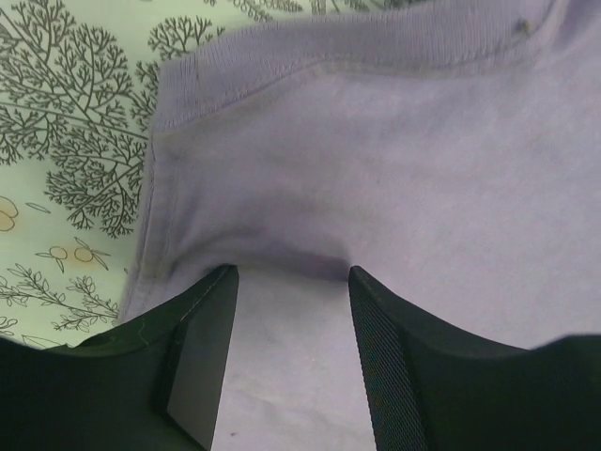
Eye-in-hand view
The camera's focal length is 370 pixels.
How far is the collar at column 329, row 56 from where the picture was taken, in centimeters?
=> 11.1 centimeters
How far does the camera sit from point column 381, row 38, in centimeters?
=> 10.9 centimeters
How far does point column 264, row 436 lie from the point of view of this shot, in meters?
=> 0.213 meters
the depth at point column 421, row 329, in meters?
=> 0.082 meters
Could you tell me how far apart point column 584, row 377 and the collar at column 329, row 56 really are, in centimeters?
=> 10.3 centimeters
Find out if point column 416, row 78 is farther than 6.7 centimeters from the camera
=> yes
